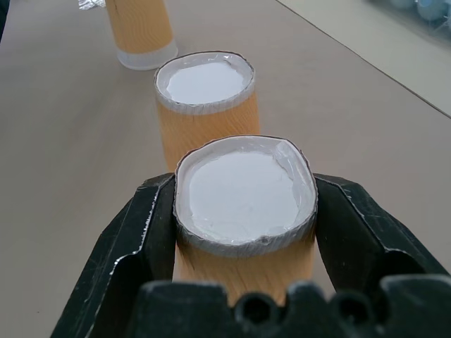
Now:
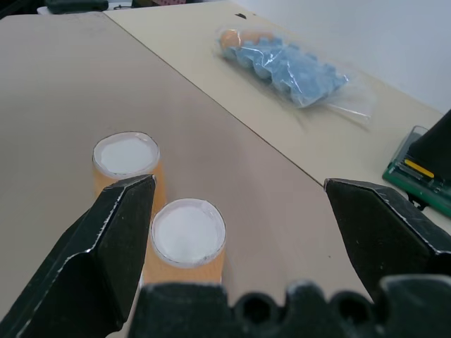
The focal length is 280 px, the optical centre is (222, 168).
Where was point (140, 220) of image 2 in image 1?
on the gripper
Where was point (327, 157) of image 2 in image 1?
out of view
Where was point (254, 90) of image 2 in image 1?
[413, 37]
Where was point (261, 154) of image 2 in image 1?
[422, 123]
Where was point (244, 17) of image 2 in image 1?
out of view
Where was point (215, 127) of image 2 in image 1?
[346, 83]
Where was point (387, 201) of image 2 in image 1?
on the gripper
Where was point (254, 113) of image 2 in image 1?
[410, 67]
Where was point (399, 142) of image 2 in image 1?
out of view
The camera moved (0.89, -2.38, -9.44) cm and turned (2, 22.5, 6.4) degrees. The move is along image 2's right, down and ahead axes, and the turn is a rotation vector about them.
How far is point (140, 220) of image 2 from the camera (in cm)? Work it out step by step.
In image 1: it moves with the camera, so can't triangulate
Depth ≈ 8.2 cm
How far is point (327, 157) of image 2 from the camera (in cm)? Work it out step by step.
In image 1: out of view, so can't triangulate
Depth ≈ 39.7 cm
